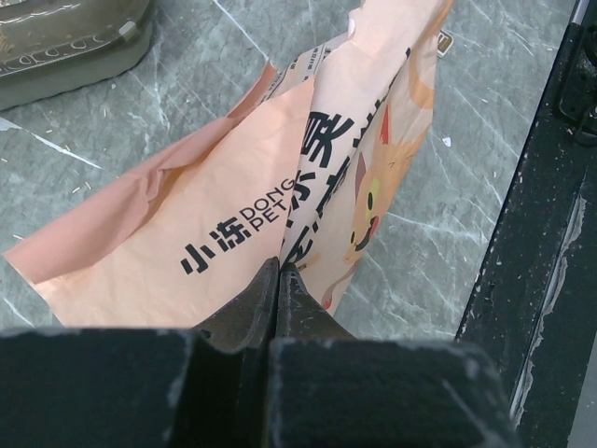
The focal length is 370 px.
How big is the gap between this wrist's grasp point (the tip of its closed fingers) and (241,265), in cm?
1.8

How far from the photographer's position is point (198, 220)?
16.2 cm

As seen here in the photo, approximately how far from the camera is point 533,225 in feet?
1.11

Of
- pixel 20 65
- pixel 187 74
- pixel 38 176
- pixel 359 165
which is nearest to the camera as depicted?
pixel 359 165

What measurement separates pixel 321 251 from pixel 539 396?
26.9 centimetres

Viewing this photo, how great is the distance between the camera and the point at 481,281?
0.32 m

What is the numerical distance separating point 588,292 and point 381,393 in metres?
0.40

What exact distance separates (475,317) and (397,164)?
172 mm

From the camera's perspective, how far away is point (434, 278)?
31.9cm

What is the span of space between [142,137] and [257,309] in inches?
10.45

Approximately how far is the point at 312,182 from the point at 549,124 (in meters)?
0.34

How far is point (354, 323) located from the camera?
303mm

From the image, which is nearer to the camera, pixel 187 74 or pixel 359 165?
pixel 359 165

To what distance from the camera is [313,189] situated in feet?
0.47

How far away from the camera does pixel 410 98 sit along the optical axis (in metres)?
0.21

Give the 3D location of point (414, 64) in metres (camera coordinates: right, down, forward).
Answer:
(0.063, -0.087, 0.195)

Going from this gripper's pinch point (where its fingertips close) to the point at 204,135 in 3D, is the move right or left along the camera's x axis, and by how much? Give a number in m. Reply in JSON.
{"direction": "left", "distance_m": 0.039}

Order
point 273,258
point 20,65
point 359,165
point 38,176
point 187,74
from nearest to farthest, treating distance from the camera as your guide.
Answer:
1. point 273,258
2. point 359,165
3. point 20,65
4. point 38,176
5. point 187,74

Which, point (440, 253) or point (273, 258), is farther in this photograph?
point (440, 253)

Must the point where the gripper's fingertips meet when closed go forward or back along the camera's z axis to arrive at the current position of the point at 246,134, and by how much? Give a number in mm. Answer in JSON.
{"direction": "forward", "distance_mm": 26}

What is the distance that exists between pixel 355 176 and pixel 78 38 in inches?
8.48

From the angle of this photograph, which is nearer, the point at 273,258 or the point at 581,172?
the point at 273,258

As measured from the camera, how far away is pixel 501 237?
1.091 ft

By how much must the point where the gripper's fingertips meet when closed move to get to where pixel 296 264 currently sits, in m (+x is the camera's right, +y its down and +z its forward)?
(0.005, -0.002, 0.003)

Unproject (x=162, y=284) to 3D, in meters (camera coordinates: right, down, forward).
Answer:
(-0.057, 0.025, 0.155)

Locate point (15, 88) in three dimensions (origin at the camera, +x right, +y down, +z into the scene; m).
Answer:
(-0.201, -0.098, 0.258)

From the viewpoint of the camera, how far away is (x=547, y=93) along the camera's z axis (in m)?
0.37
